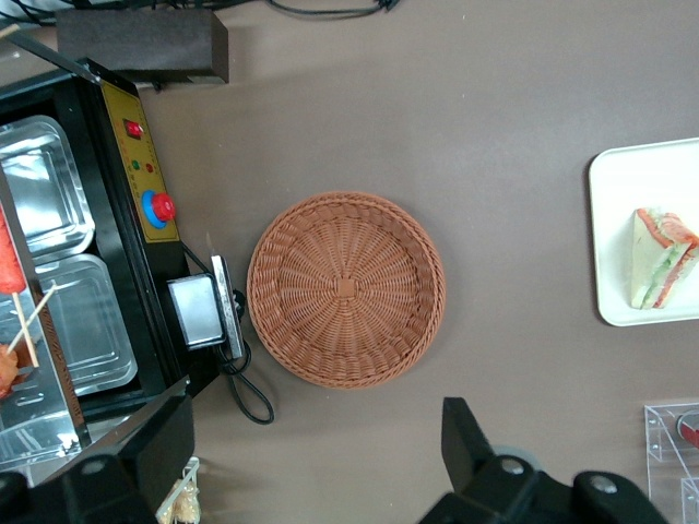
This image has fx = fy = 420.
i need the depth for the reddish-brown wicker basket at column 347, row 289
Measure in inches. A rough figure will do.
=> Around 26 in.
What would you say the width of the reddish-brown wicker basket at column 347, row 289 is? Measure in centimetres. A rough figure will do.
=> Around 29 cm.
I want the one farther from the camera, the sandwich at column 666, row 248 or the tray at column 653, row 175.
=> The tray.
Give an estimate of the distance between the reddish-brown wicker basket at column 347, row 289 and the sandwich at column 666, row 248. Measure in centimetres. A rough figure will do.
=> Around 43 cm.
